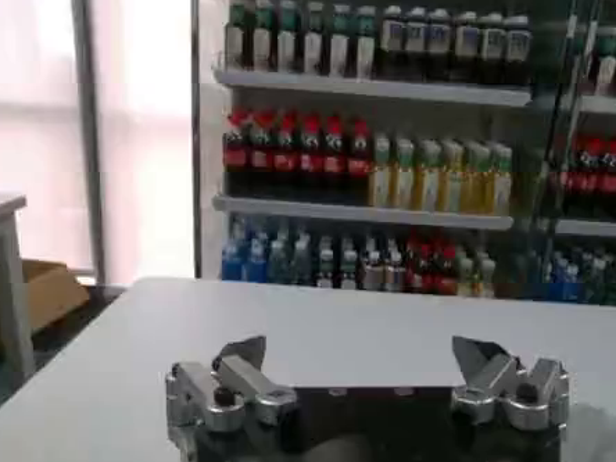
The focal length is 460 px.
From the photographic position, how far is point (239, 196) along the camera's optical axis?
1.36 meters

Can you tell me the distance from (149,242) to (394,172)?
121.9cm

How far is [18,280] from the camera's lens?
1.06 m

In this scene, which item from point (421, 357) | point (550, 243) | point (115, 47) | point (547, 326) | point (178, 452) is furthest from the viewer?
point (115, 47)

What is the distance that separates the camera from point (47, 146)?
6.484 ft

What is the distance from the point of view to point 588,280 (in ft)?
4.52

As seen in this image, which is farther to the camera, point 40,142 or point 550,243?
point 40,142

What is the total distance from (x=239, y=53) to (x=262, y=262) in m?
0.60

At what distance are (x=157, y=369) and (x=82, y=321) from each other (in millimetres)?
1771

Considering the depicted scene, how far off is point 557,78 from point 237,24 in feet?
2.81

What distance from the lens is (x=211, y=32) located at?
1251mm

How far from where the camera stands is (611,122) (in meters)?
1.53

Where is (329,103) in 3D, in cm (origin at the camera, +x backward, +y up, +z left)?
(-158.0, 44.0, -7.6)

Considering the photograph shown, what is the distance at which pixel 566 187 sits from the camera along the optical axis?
1318 mm

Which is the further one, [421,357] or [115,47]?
[115,47]

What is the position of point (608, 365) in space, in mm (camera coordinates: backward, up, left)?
(-470, -145, -323)

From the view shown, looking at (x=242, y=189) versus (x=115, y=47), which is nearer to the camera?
(x=242, y=189)

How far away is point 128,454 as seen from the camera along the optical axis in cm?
33.7

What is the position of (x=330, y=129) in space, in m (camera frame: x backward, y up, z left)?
(-1.331, 0.294, -0.068)

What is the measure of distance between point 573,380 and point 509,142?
1.11 meters

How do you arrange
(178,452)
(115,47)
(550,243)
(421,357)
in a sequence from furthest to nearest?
(115,47) > (550,243) > (421,357) > (178,452)

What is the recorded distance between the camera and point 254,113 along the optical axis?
144.7 cm

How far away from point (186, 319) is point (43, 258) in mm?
1914
